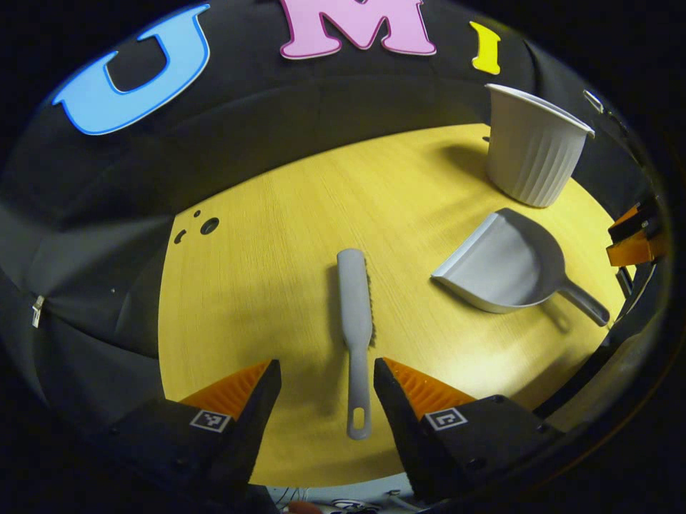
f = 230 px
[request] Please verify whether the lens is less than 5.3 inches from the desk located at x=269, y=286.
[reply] no
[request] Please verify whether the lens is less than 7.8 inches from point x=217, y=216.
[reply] no
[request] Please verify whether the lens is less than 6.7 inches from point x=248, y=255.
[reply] no
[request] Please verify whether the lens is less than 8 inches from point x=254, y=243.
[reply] no
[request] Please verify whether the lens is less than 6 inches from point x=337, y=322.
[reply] no
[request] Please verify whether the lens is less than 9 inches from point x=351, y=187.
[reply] no
